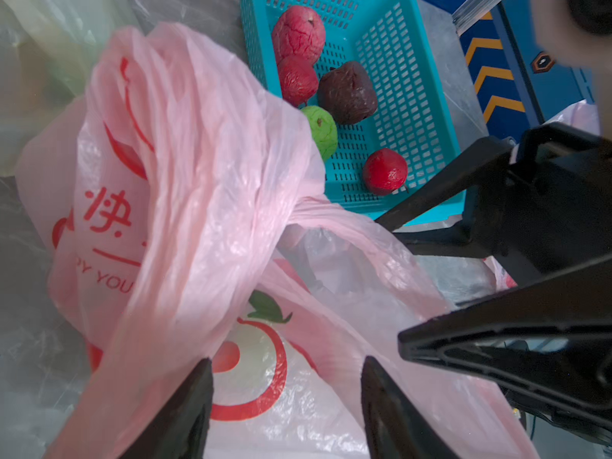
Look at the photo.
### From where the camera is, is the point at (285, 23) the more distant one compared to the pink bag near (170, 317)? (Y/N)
Y

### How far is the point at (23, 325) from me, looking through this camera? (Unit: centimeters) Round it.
18

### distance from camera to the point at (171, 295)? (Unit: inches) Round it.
3

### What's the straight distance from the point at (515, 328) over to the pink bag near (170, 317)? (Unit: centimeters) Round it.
12

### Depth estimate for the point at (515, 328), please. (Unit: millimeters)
92

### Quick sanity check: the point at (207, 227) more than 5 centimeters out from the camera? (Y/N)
Y

